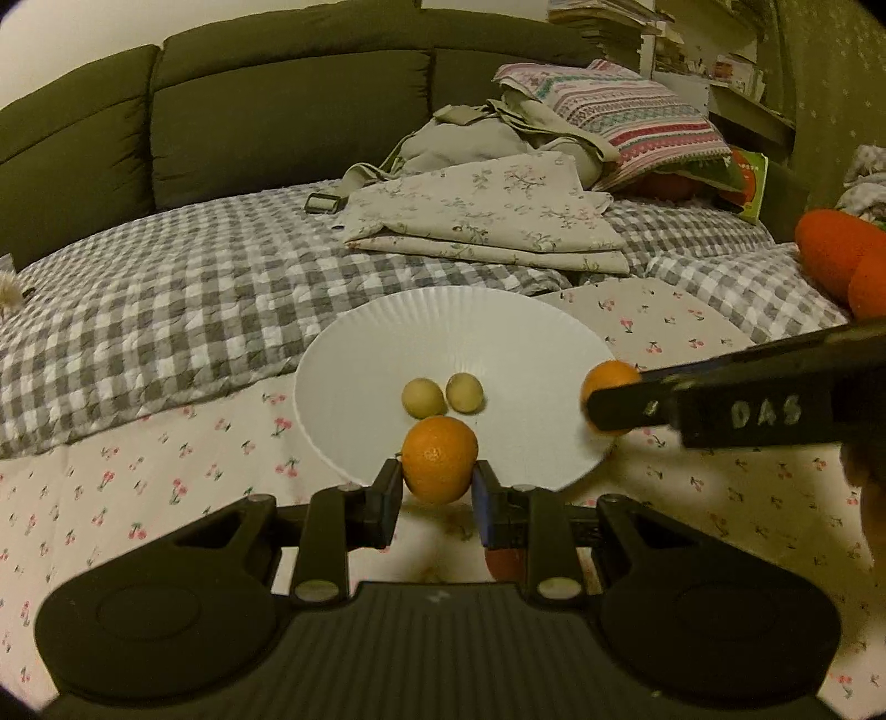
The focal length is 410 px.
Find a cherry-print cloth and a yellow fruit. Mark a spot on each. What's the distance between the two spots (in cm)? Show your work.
Cherry-print cloth: pixel (155, 471), depth ≈ 23.1 cm
Yellow fruit: pixel (438, 456), depth ≈ 14.2 cm
Gap in the image plane ≈ 20.0 cm
Depth gap = 23.1 − 14.2 = 8.9 cm
Total distance = √(gap in the image plane² + depth gap²) = √(20.0² + 8.9²) = 21.9 cm
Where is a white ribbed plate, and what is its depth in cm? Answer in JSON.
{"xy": [530, 356], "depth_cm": 30.3}
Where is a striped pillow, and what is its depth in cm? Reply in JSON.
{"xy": [653, 128], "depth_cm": 48.5}
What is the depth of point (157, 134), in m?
0.559
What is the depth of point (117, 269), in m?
0.364
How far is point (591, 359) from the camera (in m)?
0.277
